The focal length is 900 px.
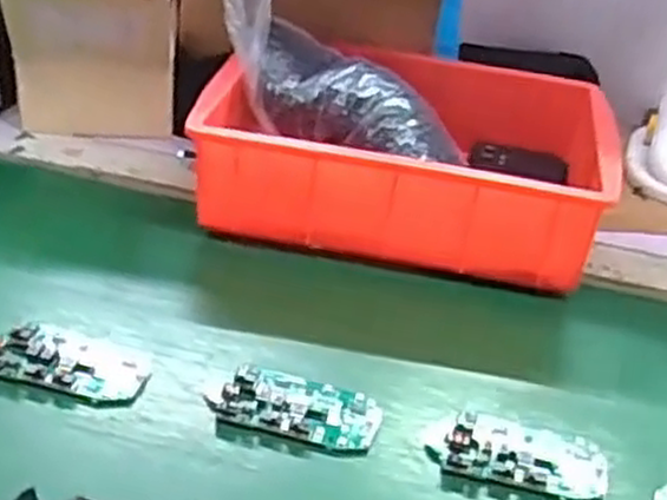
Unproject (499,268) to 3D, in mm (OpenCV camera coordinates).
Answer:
(113, 12, 604)

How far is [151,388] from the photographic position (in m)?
0.523

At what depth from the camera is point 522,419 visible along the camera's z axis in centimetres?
52.2

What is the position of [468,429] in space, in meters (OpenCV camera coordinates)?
(0.076, 0.102, 0.505)

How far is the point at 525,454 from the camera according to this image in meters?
0.496

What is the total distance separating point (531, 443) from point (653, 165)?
1.161 ft

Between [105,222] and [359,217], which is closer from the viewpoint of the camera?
[359,217]

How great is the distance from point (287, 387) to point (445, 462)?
101 millimetres

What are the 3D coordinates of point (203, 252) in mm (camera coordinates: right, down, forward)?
(-96, 2, 669)

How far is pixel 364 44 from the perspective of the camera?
2.407ft

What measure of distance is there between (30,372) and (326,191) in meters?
0.222

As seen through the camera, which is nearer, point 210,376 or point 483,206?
point 210,376

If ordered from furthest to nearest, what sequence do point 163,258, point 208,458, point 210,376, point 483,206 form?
point 163,258, point 483,206, point 210,376, point 208,458

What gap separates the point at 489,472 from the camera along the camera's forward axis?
0.484 metres

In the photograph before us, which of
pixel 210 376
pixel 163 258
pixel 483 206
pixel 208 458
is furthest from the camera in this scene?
pixel 163 258

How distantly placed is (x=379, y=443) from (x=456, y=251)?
163mm

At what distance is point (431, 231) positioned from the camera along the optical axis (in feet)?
1.996

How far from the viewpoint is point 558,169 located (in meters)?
0.726

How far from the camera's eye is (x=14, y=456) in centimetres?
46.3

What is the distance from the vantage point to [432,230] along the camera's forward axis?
0.608 m

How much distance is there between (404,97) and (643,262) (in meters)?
0.219

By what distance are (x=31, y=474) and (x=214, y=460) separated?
0.092m

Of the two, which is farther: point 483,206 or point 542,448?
point 483,206
